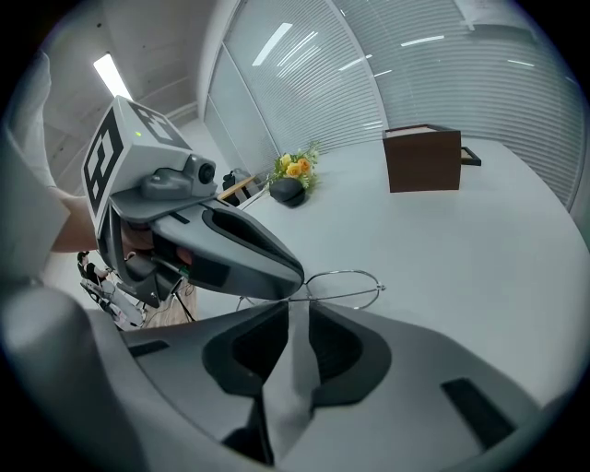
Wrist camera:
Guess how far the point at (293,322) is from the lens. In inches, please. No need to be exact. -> 5 in
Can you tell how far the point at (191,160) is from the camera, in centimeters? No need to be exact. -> 9 cm
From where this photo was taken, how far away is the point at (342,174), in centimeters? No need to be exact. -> 40 cm
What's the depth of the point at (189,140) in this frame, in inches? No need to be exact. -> 93 in
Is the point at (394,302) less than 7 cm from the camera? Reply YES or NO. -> NO
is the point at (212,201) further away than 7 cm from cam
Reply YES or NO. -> YES
